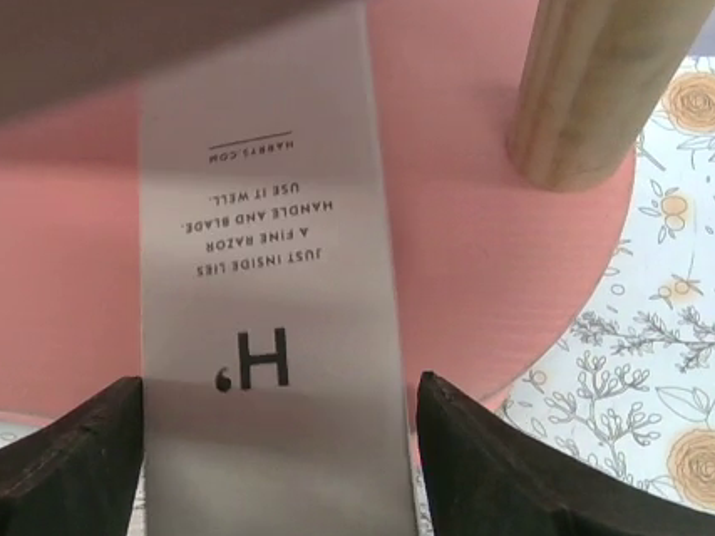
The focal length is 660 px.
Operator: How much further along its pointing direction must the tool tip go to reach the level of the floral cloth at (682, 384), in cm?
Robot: 10.2
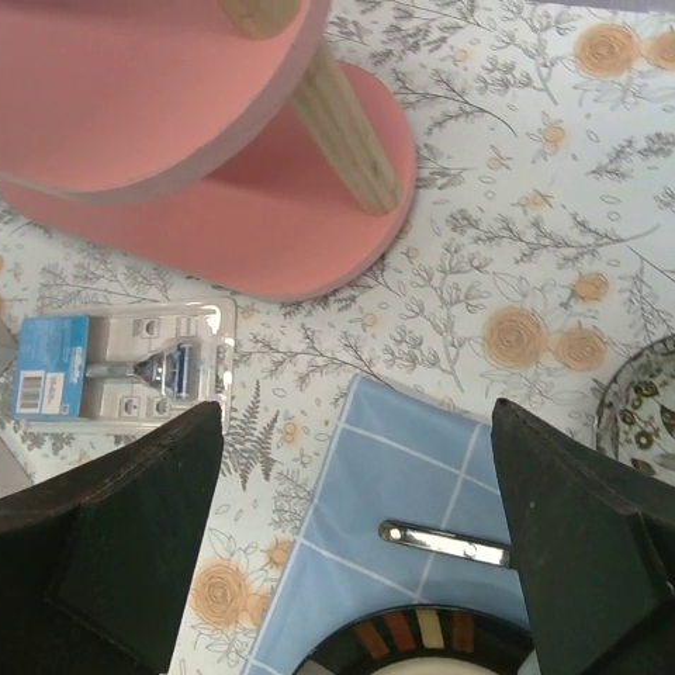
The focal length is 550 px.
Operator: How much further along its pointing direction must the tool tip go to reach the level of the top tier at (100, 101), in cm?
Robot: 13.8
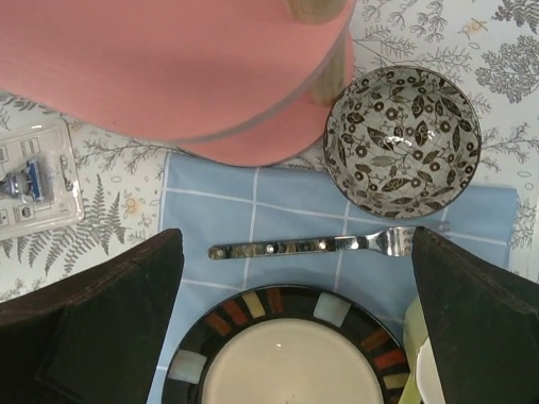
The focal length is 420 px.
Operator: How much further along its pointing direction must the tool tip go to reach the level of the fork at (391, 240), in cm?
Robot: 11.1
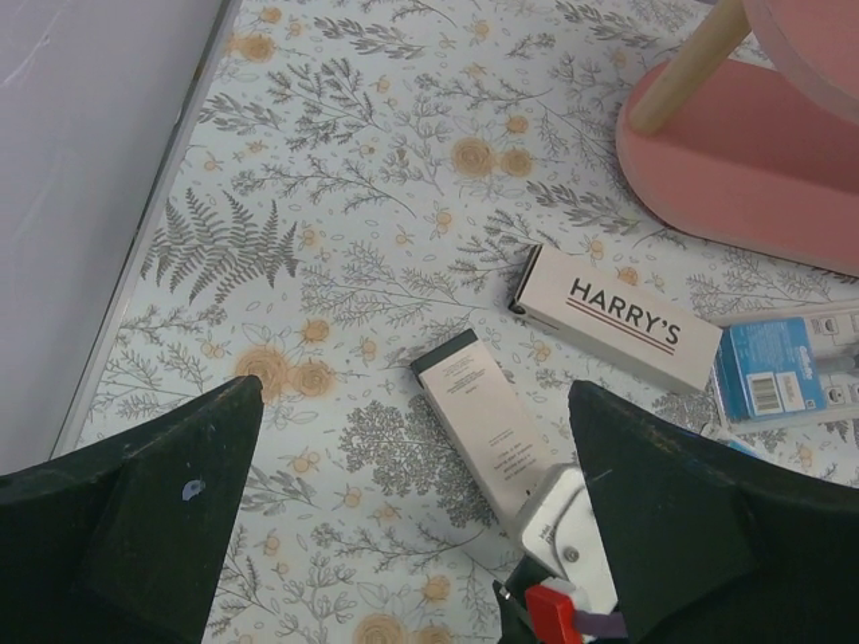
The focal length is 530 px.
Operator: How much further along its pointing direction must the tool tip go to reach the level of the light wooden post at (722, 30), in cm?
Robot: 29.4
